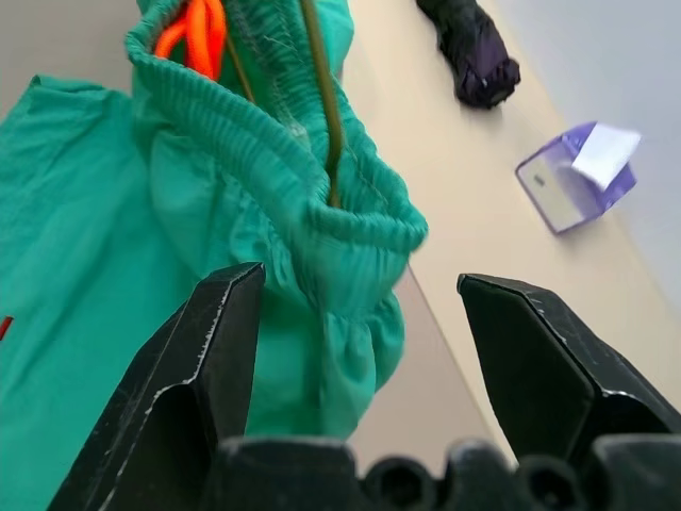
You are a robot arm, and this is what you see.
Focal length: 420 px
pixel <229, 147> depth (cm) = 13
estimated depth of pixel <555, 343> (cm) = 7
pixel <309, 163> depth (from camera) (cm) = 11
